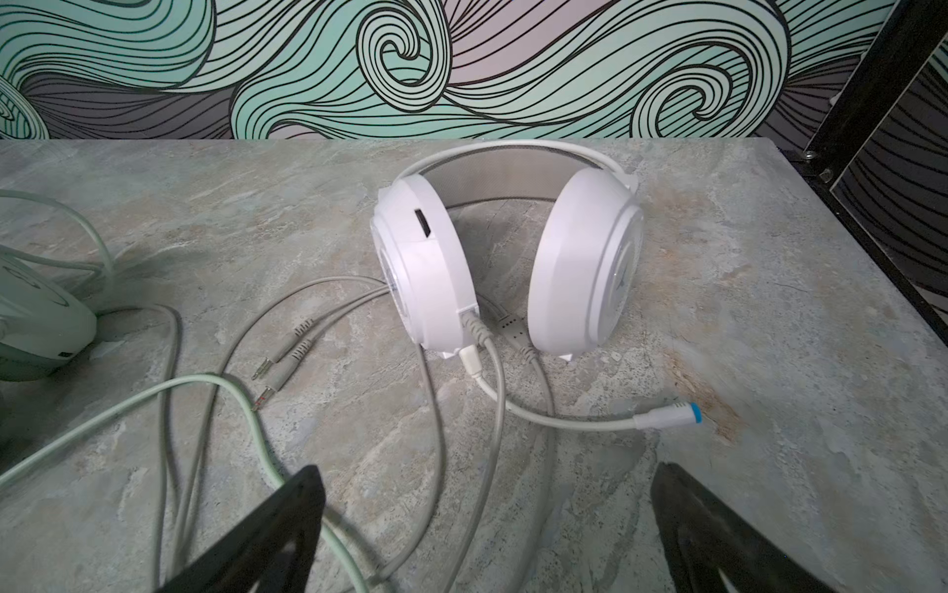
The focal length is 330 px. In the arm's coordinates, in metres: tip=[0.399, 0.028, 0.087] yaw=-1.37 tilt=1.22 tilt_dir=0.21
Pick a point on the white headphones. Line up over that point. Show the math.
White headphones: at (590, 239)
Where the gripper would land: (491, 538)
Gap right in the picture ≈ 0.049 m
Gap up in the picture ≈ 0.089 m
Picture right, in the arm's axes = (cos(yaw), sin(yaw)) = (cos(-1.37), sin(-1.37)) = (0.199, -0.980)
Picture up, in the arm's axes = (-sin(yaw), cos(yaw)) = (0.980, 0.199)
Move = gap right · picture right + gap up · picture up = 0.049 · (0.199, -0.980) + 0.089 · (0.980, 0.199) = (0.097, -0.030) m
Goal = tip + move = (0.399, 0.028) + (0.097, -0.030) = (0.496, -0.002) m
Distance to move = √(0.097² + (-0.030)²) = 0.102 m
Lined up to begin with (within 0.02 m)? 0.102 ≥ 0.02, so no
